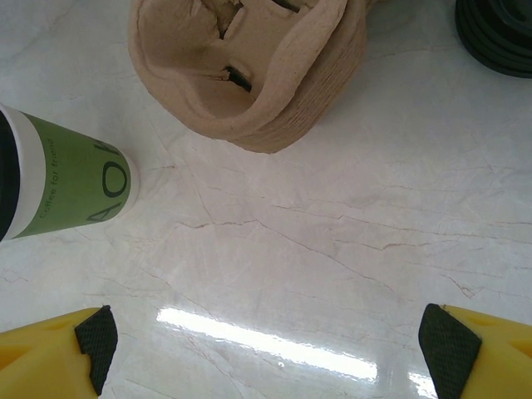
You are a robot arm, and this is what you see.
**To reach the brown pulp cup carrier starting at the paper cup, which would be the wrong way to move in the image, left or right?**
Left

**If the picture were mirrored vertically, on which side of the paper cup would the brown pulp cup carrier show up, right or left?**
Right

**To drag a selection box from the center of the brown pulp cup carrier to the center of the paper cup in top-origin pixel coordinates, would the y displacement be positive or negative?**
Positive

